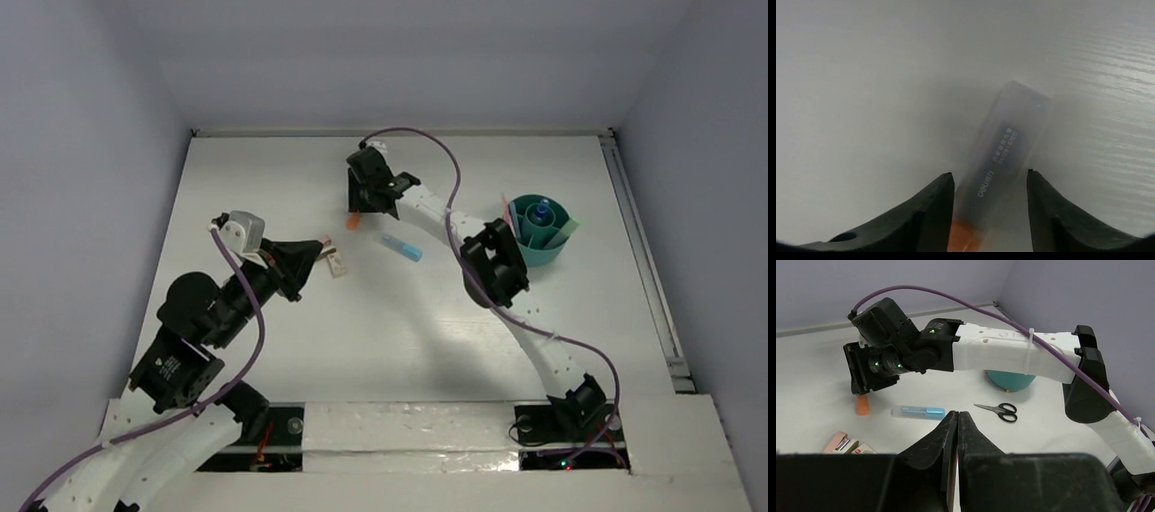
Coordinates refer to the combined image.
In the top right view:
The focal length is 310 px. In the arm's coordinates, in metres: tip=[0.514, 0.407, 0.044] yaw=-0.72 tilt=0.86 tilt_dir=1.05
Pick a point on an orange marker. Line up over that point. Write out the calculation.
Orange marker: at (1001, 146)
Spot straight below the gripper: (990, 178)
Gap right in the picture ≈ 0.005 m
Gap up in the picture ≈ 0.015 m
Picture right, in the arm's axes = (cos(yaw), sin(yaw)) = (cos(-0.72), sin(-0.72)) = (0.752, -0.659)
Picture up, in the arm's axes = (-sin(yaw), cos(yaw)) = (0.659, 0.752)
Move = gap right · picture right + gap up · picture up = 0.005 · (0.752, -0.659) + 0.015 · (0.659, 0.752) = (0.014, 0.008) m
Target = tip + move = (0.514, 0.407) + (0.014, 0.008) = (0.528, 0.415) m
Distance to move = √(0.014² + 0.008²) = 0.016 m
Already lined up (within 0.02 m)? 0.016 < 0.02, so yes
